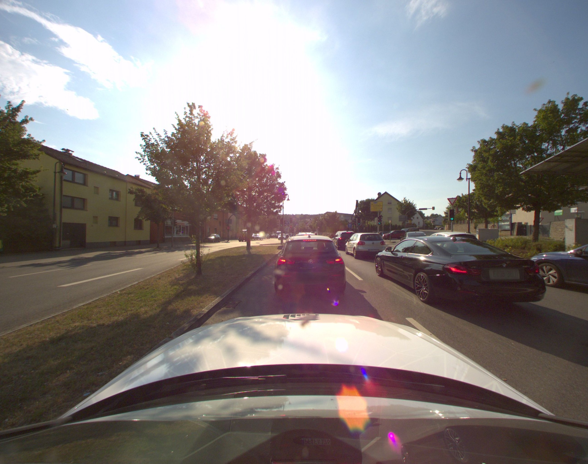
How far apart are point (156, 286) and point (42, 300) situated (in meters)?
2.35

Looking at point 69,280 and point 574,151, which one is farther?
point 574,151

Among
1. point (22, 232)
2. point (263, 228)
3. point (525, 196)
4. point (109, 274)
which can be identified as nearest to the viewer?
point (109, 274)

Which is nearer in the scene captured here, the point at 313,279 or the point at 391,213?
the point at 313,279

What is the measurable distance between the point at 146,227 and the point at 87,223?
782 cm

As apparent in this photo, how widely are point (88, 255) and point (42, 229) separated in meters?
4.70

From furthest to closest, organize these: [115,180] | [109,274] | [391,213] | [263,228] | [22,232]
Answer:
1. [263,228]
2. [391,213]
3. [115,180]
4. [22,232]
5. [109,274]

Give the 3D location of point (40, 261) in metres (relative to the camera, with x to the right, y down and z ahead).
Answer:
(-14.93, 1.75, 12.74)

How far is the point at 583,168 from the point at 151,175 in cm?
1722

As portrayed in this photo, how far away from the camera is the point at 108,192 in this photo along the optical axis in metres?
22.0

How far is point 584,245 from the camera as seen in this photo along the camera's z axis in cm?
514

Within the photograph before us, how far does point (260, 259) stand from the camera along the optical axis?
37.5 feet

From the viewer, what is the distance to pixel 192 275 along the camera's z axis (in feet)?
23.7

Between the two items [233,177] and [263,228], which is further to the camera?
[263,228]

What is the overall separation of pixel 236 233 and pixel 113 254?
45.3 metres

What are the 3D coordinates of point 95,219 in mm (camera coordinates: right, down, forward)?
(-19141, -1044, 20810)

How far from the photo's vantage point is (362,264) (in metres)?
9.96

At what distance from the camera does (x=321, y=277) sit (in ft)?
16.0

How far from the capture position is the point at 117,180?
2315 cm

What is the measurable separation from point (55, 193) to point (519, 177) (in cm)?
3196

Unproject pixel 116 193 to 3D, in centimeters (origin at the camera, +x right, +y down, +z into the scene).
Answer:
(-1981, -399, 2401)

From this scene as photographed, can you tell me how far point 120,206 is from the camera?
927 inches

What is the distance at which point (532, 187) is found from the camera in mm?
13660
